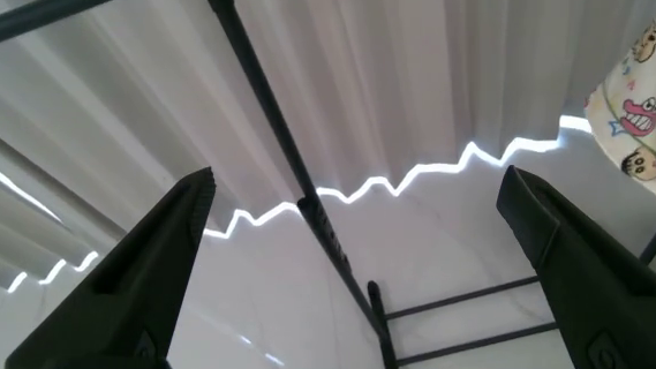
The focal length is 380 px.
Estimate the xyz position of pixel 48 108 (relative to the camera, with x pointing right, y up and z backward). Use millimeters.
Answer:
(-753, 204, -1000)

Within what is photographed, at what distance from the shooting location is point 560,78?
45.70 inches

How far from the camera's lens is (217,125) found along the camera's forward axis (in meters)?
1.14

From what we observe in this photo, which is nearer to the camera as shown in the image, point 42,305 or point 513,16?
point 513,16

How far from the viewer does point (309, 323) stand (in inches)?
45.84

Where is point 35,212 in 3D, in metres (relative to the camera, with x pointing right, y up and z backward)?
(-1.040, -0.100, -1.309)

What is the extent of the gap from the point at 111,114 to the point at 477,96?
1.10 meters

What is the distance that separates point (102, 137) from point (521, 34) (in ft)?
4.06

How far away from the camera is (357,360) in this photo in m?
1.07

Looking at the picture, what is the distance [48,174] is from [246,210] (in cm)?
64.7

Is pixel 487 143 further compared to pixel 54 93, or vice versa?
pixel 487 143

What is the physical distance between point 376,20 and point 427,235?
2.264 feet

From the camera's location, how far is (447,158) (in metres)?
1.37

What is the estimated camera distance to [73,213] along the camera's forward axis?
1318 mm

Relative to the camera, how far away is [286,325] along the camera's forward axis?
46.37 inches

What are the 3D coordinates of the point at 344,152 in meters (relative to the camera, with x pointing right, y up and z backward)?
(0.055, 0.108, -1.300)

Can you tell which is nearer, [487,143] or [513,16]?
[513,16]

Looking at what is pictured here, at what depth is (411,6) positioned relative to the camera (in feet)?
3.11

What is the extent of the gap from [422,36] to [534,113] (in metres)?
0.53

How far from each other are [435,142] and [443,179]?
0.14 m

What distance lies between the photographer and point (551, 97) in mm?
1213
